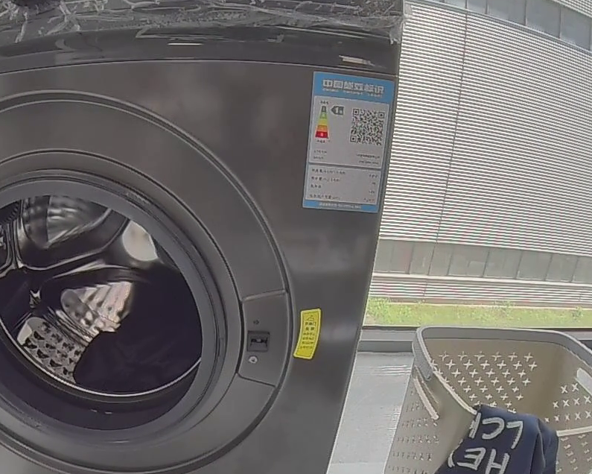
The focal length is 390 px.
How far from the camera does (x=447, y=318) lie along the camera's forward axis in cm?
132.4

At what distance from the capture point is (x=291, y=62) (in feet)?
0.952

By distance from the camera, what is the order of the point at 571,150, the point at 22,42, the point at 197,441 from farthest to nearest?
the point at 571,150, the point at 197,441, the point at 22,42

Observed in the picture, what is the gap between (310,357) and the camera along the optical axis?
1.205ft

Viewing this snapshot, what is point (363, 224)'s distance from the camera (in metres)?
0.335

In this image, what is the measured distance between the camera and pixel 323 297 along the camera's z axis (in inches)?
13.80

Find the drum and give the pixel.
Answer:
(91, 305)

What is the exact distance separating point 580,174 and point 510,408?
37.27 inches

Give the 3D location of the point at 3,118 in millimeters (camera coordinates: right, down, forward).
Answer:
(-247, -112, 274)

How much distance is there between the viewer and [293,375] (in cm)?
37.1

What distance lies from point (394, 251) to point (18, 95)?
111.1 cm

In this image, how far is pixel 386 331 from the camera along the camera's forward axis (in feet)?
4.140

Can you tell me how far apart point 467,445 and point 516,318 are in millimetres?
1103

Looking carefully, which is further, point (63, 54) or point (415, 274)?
point (415, 274)

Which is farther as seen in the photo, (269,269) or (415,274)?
(415,274)

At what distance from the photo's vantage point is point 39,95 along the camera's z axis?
27.2 centimetres

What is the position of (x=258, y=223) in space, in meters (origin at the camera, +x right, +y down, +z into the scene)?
(-0.031, -0.011, 0.327)

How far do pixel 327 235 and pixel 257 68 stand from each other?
0.146 meters
